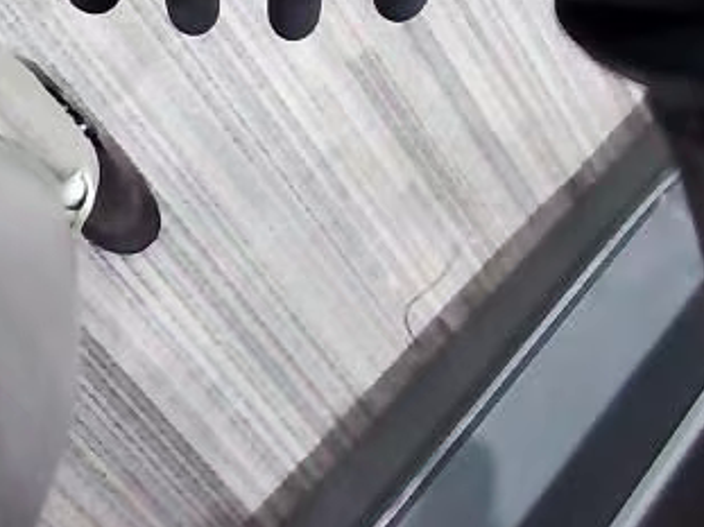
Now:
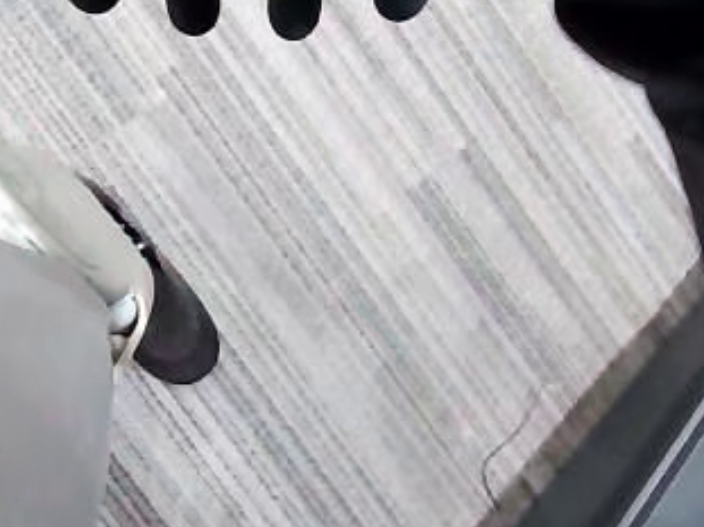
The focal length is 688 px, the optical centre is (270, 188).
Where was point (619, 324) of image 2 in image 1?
[540, 183]
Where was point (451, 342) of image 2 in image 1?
[383, 205]
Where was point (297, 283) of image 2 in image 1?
[238, 155]
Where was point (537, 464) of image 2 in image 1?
[455, 306]
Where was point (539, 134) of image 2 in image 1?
[480, 2]
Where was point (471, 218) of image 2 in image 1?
[408, 88]
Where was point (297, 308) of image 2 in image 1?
[238, 178]
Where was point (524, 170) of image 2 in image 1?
[462, 39]
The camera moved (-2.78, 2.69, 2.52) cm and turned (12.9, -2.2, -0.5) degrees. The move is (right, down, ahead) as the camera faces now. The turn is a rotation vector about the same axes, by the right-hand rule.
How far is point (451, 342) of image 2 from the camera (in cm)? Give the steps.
Same point in image 1: (383, 205)
Lens distortion: small
Corrected for the turn = (383, 205) rotated by (-12.9, 2.2, 0.5) degrees = (414, 365)
Disparity in x = 414 - 451 = -37 px
Pixels from centre = 414 - 270 = 144 px
Depth = (focal length × move right - pixels from centre × move ahead) / disparity = (688 × (-2.78) - 144 × 2.52) / (-37) = (-1912.64 - 362.88) / (-37) = -2275.52 / (-37) = 61.5 cm
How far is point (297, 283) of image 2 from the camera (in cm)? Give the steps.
Same point in image 1: (238, 155)
Lens distortion: small
Corrected for the turn = (238, 155) rotated by (-12.9, 2.2, 0.5) degrees = (264, 311)
Disparity in x = 264 - 297 = -33 px
Pixels from centre = 264 - 270 = -6 px
Depth = (focal length × move right - pixels from centre × move ahead) / disparity = (688 × (-2.78) - (-6) × 2.52) / (-33) = (-1912.64 - (-15.12)) / (-33) = -1897.52 / (-33) = 57.5 cm
